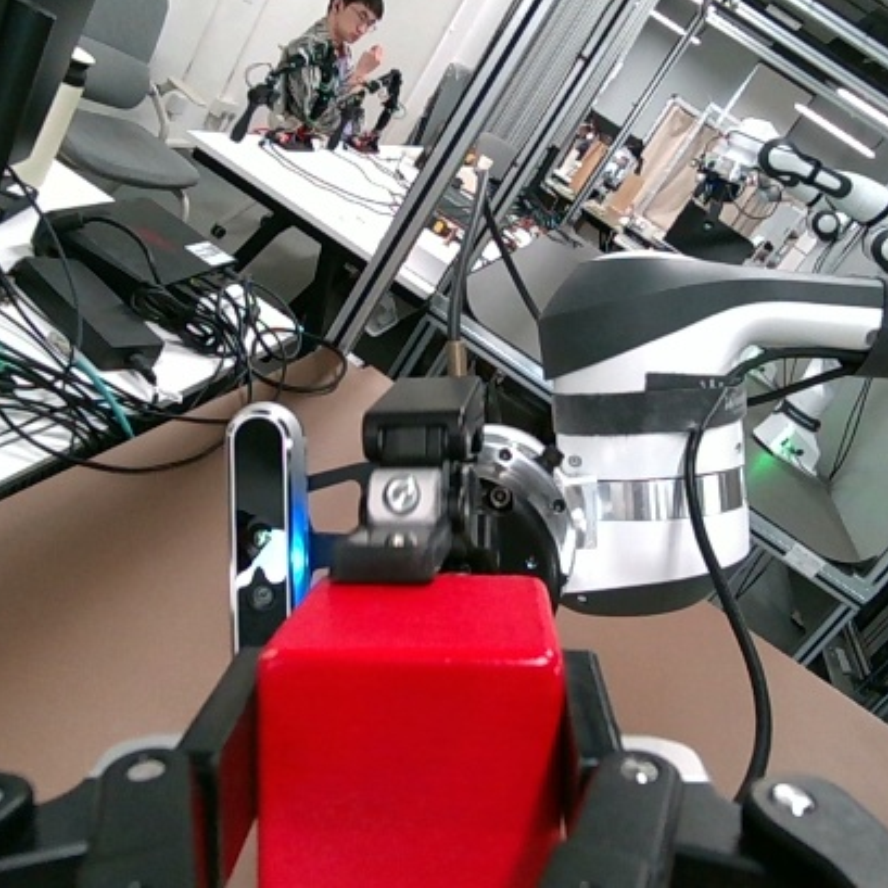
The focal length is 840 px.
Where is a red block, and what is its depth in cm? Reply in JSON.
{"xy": [409, 702], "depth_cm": 13.4}
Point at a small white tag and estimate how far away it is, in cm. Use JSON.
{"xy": [810, 563], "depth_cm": 204.9}
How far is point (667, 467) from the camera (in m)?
0.375
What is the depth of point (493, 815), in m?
0.134
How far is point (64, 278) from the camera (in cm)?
101.0
